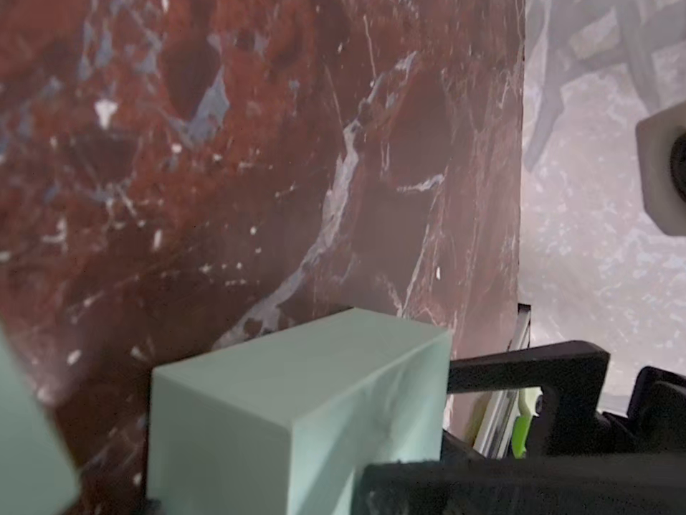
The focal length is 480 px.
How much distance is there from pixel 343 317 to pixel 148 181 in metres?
0.081

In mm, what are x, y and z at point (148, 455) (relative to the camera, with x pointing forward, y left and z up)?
(100, 42, -39)

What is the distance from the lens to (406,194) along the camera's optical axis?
0.206 metres

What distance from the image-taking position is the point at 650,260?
0.460 m

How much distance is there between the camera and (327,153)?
14.8 cm

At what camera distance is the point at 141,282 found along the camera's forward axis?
0.093 m

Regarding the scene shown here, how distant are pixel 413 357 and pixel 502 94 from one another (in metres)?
0.253

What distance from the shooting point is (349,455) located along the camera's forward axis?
3.97 inches

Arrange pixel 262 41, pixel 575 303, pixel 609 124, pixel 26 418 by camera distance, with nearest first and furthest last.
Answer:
pixel 26 418
pixel 262 41
pixel 609 124
pixel 575 303

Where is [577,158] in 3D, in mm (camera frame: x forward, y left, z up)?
(445, -205, 83)

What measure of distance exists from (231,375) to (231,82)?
0.201 ft

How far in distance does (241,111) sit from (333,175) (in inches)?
1.82

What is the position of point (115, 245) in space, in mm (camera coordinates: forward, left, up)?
(87, 43, 2)

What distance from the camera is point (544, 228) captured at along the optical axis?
1.603 feet

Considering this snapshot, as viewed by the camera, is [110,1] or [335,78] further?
[335,78]

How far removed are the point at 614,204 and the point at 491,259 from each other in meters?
0.166

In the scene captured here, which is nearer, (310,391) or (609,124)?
(310,391)

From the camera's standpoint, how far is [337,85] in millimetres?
148

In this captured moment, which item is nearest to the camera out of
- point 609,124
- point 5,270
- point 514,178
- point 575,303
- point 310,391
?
point 5,270

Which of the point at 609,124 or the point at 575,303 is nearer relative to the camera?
the point at 609,124

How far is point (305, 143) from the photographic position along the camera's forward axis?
13.7 centimetres

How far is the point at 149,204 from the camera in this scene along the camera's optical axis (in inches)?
3.62

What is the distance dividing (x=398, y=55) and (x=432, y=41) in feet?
0.117
